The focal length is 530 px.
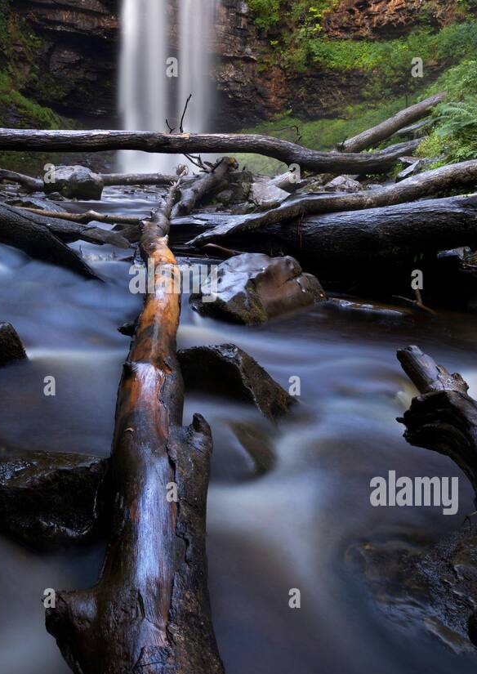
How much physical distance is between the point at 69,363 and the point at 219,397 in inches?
52.9

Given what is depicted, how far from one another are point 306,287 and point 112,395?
328cm

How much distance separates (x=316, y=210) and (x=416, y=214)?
1.36m

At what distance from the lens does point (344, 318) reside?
19.1ft

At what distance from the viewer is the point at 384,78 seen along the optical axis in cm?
1939

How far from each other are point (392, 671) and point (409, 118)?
13.9m

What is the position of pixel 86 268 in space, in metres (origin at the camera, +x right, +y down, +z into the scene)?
(-1.83, -0.83, 6.12)

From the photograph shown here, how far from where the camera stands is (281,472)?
2.86 meters

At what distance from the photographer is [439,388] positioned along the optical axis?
245 centimetres

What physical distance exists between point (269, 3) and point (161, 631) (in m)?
26.9

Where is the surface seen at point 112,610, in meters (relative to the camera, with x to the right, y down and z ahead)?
(-0.33, 0.70, 1.36)

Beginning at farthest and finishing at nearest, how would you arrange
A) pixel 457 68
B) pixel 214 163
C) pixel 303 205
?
pixel 457 68 > pixel 214 163 > pixel 303 205

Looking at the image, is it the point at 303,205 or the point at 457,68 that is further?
the point at 457,68

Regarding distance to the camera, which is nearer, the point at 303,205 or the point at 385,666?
the point at 385,666

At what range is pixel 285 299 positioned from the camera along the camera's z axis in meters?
5.85

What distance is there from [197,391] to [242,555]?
1.31 m

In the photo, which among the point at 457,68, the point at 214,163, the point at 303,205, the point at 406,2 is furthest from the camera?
the point at 406,2

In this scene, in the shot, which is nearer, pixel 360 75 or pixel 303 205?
pixel 303 205

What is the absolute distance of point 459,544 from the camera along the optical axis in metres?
2.25

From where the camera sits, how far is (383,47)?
19.9 m

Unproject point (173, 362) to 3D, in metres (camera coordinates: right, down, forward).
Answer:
(-0.39, 0.14, 3.04)

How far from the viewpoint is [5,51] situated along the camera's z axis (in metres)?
19.5

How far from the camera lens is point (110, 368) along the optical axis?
13.1 ft
